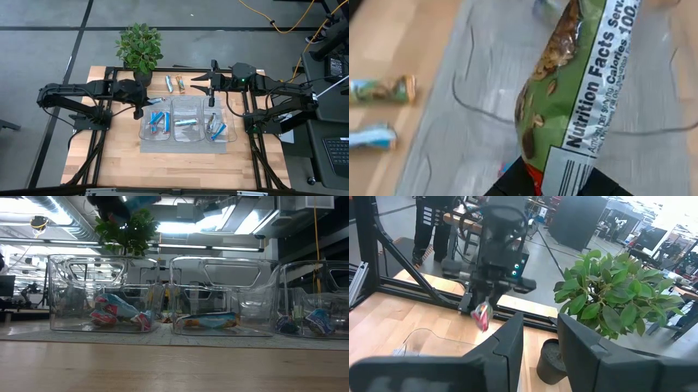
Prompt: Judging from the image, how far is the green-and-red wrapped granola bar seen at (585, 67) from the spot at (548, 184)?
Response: 3.2cm.

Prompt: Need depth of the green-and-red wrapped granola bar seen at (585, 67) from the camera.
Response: 7.4cm.

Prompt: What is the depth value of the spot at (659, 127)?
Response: 40.6cm.

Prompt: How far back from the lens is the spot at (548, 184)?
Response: 7.3cm.

